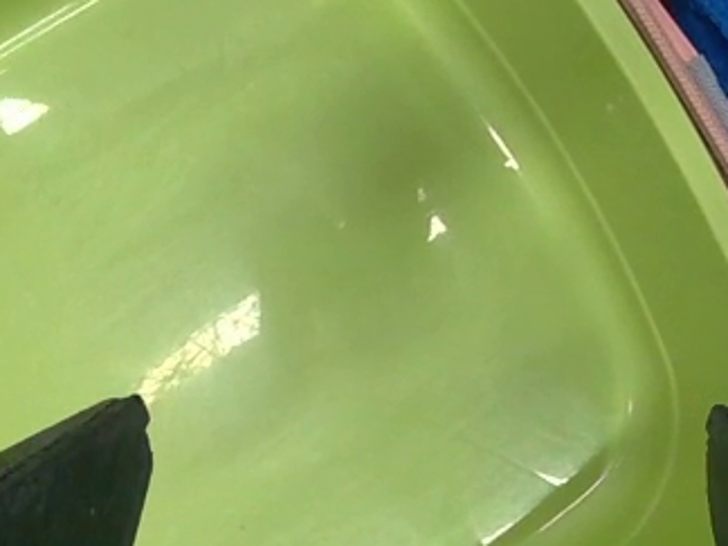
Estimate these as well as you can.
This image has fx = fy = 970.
Give me the direct distance from the surface at <650, 495> to the surface at <515, 284>. Give it in metres. Number only.
0.080
Distance of the surface at <515, 284> from the lens (metres)? Number only.
0.311
please estimate depth for the surface at <212, 61>
Give it in metres. Number only.
0.308
how far between the surface at <84, 115> and the surface at <34, 333>
Give it in metres. Number only.
0.070
